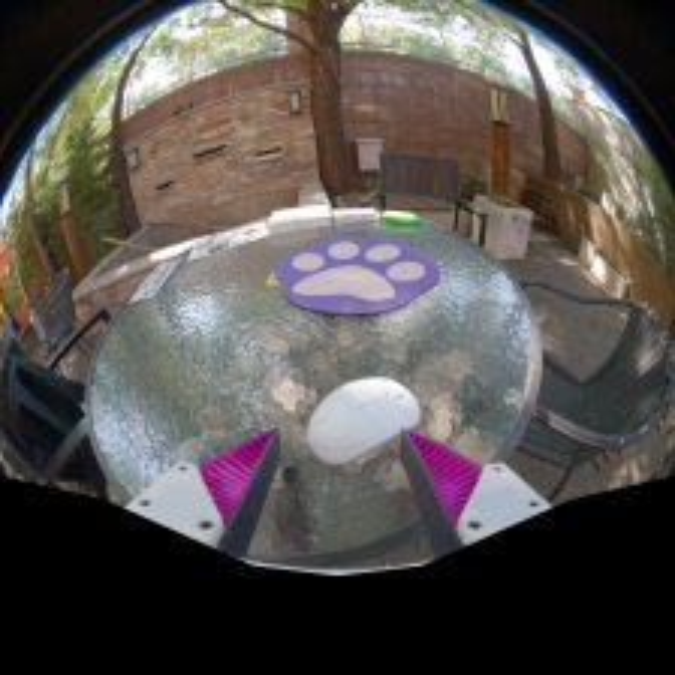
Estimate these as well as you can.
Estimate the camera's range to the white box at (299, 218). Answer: 0.579m
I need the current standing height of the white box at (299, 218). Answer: 0.034m
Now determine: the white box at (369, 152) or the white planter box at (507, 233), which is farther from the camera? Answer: the white box
